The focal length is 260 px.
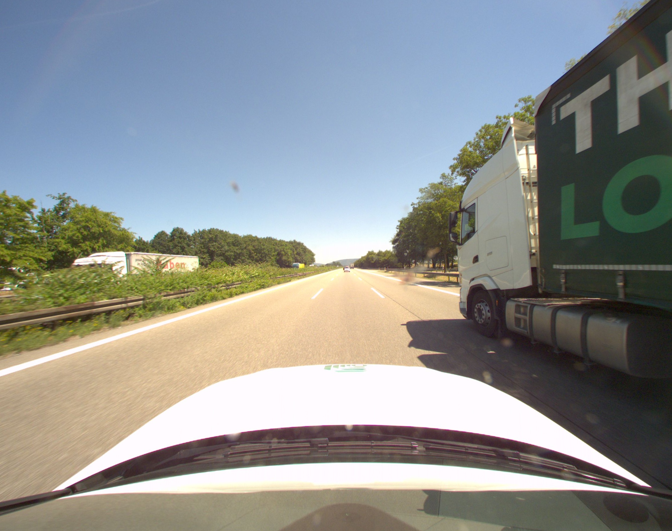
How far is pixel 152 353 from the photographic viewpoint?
4.88 metres

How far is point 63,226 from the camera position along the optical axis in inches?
1182

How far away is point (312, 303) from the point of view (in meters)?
11.4

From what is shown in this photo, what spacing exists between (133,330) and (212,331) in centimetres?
210

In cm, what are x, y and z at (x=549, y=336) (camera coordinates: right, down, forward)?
(306, 101, 373)

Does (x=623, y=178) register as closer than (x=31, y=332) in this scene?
Yes

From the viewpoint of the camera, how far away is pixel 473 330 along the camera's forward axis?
5979 millimetres

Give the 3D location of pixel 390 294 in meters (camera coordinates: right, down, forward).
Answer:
(3.00, 1.55, 14.42)

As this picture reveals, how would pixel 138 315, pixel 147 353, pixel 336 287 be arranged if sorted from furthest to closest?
pixel 336 287
pixel 138 315
pixel 147 353

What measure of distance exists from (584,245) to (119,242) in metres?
42.9

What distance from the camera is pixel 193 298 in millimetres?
11086

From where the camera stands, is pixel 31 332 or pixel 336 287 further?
pixel 336 287

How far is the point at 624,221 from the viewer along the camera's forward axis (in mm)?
2635

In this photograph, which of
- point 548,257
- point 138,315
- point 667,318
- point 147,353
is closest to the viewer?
point 667,318

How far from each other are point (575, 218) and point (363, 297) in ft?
33.5

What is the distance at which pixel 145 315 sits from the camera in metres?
8.80

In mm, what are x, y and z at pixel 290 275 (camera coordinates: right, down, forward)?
(-5635, 1308, 33137)

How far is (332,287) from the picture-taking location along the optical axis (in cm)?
2009

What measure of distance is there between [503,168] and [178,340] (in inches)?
290

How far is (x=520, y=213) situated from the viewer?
423 cm

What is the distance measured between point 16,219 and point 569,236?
3898 cm

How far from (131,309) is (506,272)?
1035 cm

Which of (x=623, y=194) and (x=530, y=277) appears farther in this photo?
(x=530, y=277)
